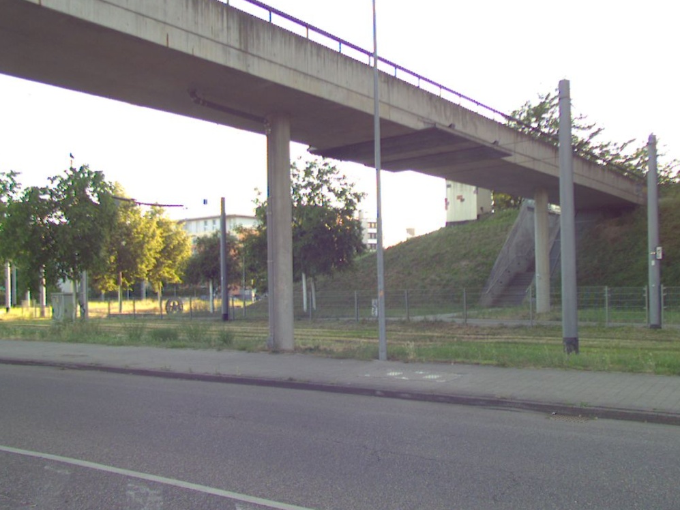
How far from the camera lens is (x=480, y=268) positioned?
4126 centimetres

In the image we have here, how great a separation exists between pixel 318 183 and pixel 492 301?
12.5 m

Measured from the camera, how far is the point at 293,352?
1700 centimetres

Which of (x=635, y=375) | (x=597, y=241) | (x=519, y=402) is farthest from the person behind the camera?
(x=597, y=241)

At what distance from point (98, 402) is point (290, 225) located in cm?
851

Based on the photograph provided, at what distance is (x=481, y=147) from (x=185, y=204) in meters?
14.9

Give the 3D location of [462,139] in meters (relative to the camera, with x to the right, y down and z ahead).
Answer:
(3.66, -3.37, 21.05)

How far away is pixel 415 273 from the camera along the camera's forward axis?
141 feet

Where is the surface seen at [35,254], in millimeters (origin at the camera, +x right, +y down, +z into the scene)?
(-10487, -16, 22824)

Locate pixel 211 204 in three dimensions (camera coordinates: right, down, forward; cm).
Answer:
(-645, -244, 3392)

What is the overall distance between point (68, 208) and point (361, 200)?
52.8ft

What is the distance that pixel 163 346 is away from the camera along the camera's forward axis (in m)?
18.3

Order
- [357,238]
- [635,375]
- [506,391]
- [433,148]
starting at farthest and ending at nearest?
[357,238], [433,148], [635,375], [506,391]

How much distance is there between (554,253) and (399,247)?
1099 centimetres

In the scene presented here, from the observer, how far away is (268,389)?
37.0 ft

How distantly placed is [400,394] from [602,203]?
103 feet

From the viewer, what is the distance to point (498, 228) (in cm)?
4391

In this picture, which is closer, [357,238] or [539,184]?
[539,184]

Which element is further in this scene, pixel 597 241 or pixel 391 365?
pixel 597 241

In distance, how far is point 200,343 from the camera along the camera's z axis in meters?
20.6

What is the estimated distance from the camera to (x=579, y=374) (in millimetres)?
11701

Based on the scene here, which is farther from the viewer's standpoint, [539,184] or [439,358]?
[539,184]

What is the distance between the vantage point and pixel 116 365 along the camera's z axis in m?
14.5
